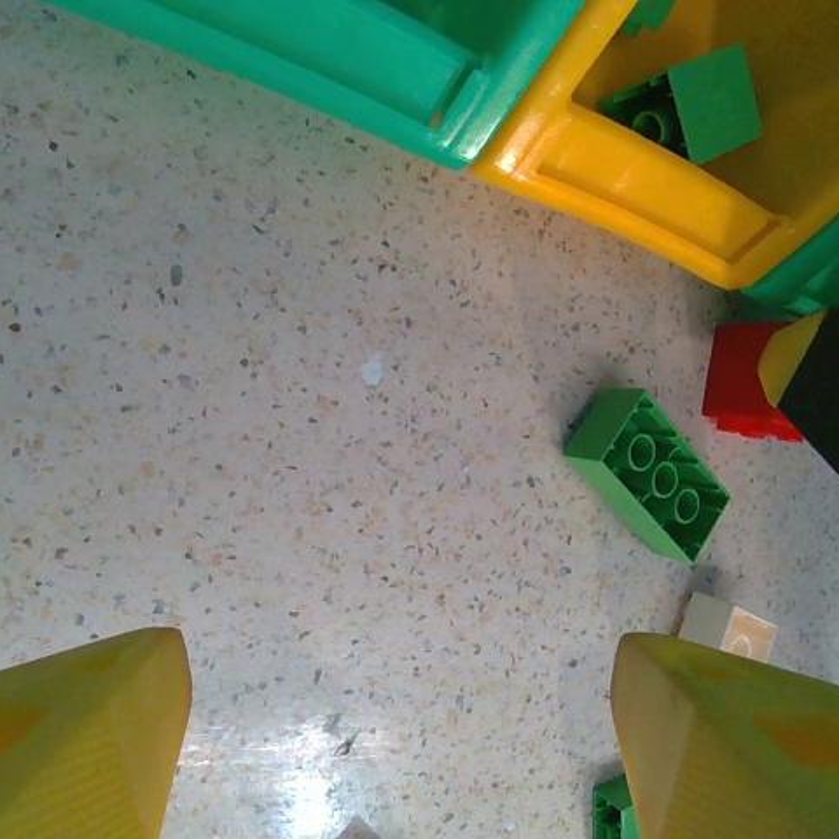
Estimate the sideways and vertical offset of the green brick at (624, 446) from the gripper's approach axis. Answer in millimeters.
Right: 77 mm and down: 42 mm.
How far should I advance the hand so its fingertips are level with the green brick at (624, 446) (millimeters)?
137 mm.
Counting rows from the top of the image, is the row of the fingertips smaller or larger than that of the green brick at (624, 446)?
Larger.
